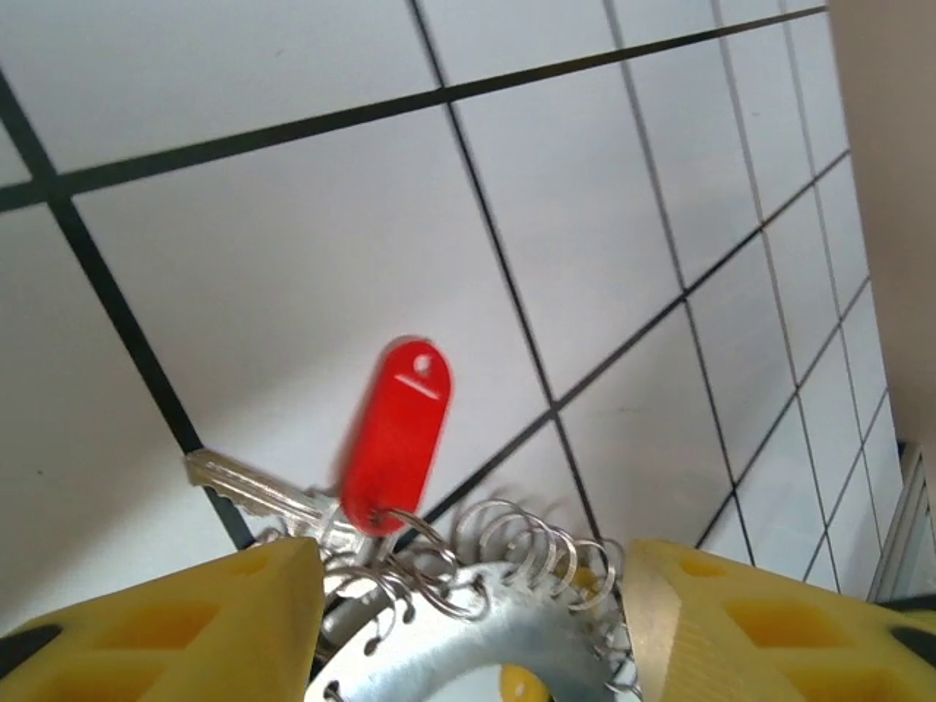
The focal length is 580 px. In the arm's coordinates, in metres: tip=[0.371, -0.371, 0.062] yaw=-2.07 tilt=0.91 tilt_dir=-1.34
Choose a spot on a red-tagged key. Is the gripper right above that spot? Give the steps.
Red-tagged key: pixel (395, 436)
Going straight down, the gripper lands at: (317, 520)
Offset right in the image ≈ 0.019 m
Offset up in the image ≈ 0.018 m
Image right, in the arm's axes = (cos(yaw), sin(yaw)) = (cos(-2.07), sin(-2.07)) = (-0.479, -0.878)
Image up, in the arm's axes = (-sin(yaw), cos(yaw)) = (0.878, -0.479)
Move = offset right × image right + offset up × image up = 0.019 × (-0.479, -0.878) + 0.018 × (0.878, -0.479) = (0.007, -0.025) m
Target = tip + move = (0.371, -0.371) + (0.007, -0.025) = (0.378, -0.396) m
Length of the move = √(0.007² + (-0.025)²) = 0.026 m
Lined up (within 0.02 m)? 0.026 ≥ 0.02, so no
